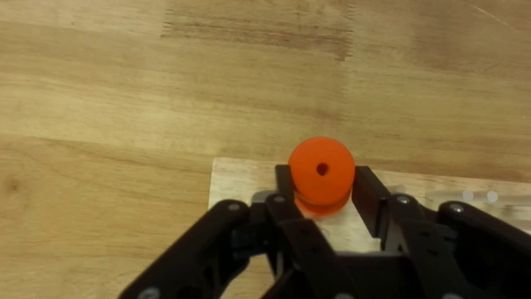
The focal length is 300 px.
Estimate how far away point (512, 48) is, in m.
0.23
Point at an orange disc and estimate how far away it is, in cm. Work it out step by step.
Pixel: (321, 160)
Endpoints: (316, 137), (330, 213)
Size in the image = sqrt((330 - 316)^2 + (213 - 137)^2) = 77 px
Actual size ≈ 4.3 cm
Depth = focal length * actual size / size in the image = 300 * 4.3 / 77 = 16.8 cm
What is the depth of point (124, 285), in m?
0.18
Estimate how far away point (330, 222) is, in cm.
19.4
